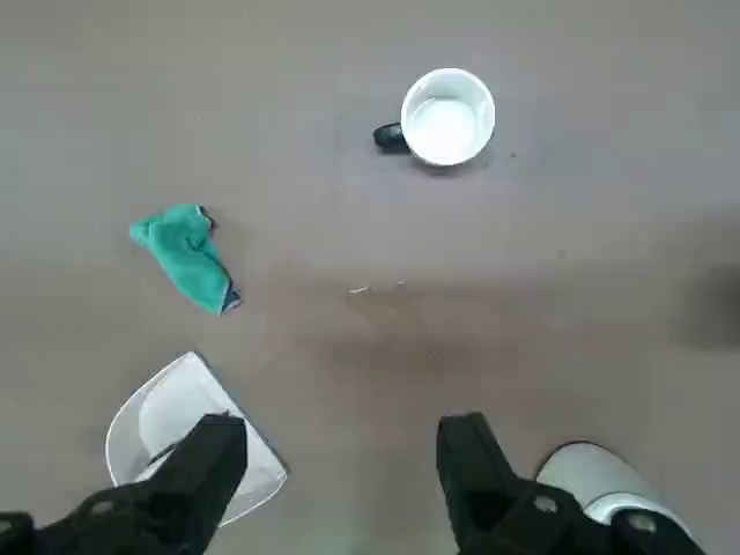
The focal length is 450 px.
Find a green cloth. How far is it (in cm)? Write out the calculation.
Pixel: (176, 236)
Opposite edges: (157, 214), (238, 301)
Apparent size = sqrt((238 - 157)**2 + (301 - 214)**2) = 119 px
Physical size ~ 14.9 cm
Distance from the camera = focal length * physical size / apparent size = 450 * 14.9 / 119 = 56.3 cm
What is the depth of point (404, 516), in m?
0.641
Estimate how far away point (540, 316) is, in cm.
57.5
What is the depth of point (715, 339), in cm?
57.0
